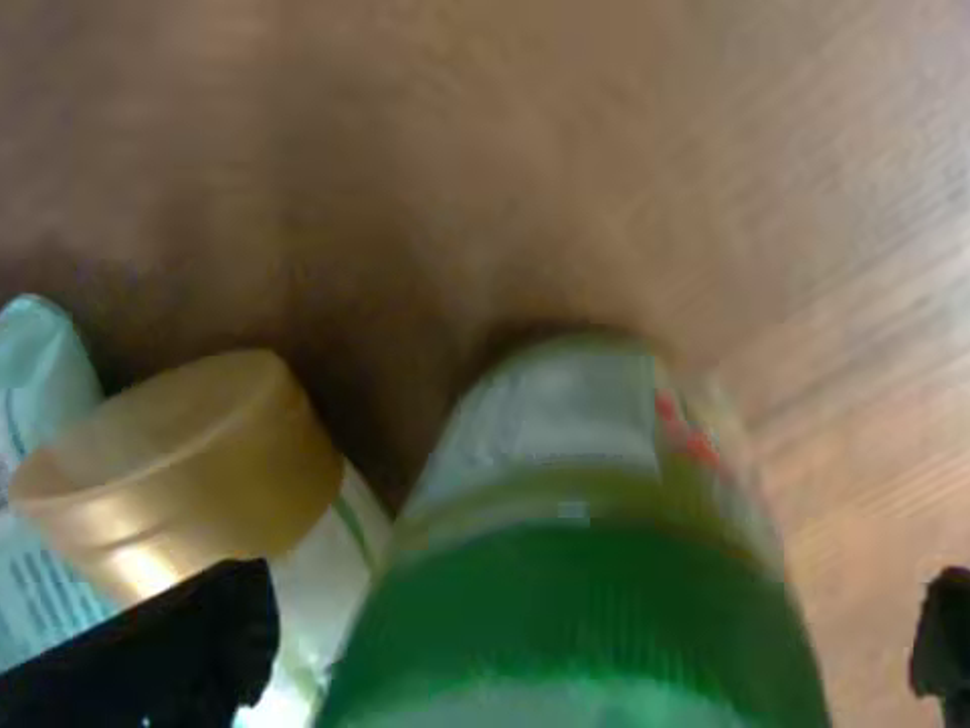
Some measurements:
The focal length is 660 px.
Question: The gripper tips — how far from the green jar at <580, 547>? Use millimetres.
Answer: 17 millimetres

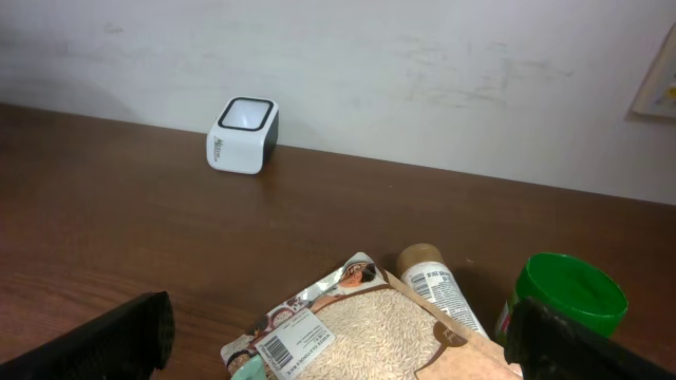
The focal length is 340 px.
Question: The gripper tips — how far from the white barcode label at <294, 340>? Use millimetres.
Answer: 185 millimetres

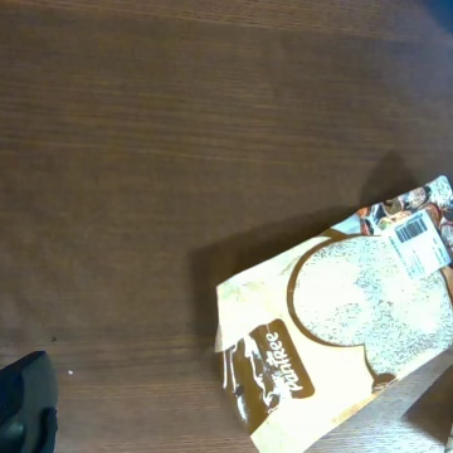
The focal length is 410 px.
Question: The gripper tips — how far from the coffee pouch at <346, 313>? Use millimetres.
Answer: 242 millimetres

